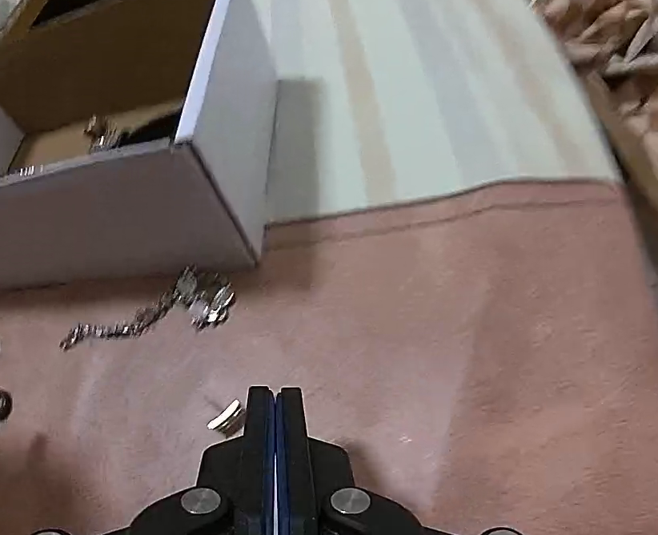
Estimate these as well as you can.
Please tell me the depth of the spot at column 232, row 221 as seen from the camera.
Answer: 0.159m or so.
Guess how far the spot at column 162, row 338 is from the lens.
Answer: It's roughly 0.177m from the lens.
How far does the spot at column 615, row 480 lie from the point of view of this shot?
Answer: The camera is 0.124m from the spot at column 615, row 480.
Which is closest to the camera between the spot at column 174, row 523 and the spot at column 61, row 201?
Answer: The spot at column 174, row 523, it seems.
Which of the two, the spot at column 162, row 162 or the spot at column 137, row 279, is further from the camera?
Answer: The spot at column 137, row 279 sits farther back.
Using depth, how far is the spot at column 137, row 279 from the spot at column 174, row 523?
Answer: 0.141m
